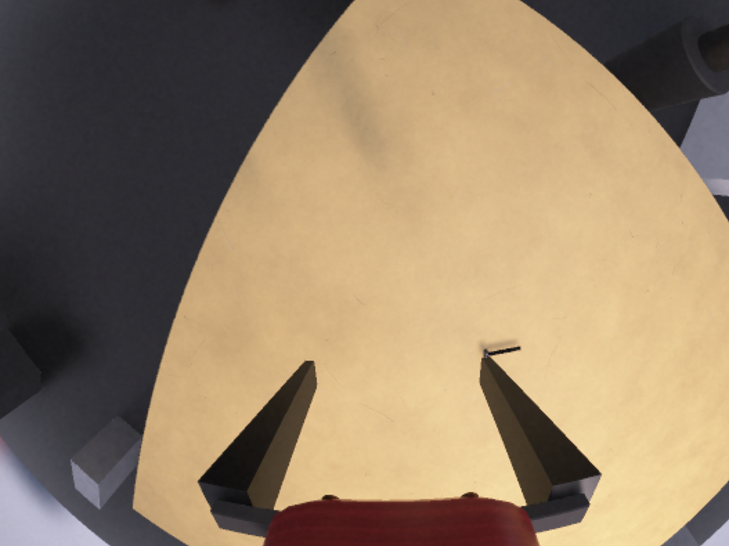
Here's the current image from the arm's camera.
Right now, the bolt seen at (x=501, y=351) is 14.1 cm from the gripper tips.
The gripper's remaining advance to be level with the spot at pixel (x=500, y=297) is 10.7 cm.
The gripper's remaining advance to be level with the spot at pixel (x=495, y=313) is 10.7 cm.
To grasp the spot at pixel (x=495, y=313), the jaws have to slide right.
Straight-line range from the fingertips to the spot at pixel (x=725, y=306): 40.8 cm.
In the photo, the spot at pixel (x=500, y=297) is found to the right of the gripper.
